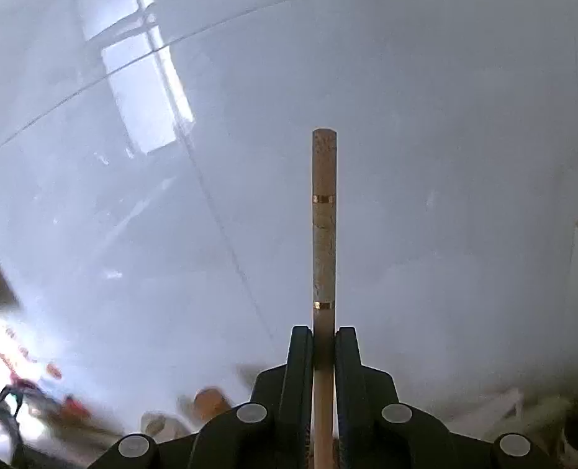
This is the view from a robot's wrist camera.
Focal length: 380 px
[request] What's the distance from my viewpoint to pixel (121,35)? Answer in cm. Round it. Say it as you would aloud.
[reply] Twenty-two centimetres
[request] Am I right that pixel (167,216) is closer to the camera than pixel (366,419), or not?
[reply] Nope
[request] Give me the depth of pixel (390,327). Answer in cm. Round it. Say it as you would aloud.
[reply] Thirty centimetres
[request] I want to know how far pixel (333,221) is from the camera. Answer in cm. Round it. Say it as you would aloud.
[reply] Eleven centimetres
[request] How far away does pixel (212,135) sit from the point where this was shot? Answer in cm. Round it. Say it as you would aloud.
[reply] Twenty-five centimetres
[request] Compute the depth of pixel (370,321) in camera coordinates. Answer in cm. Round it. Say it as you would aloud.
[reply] Thirty centimetres
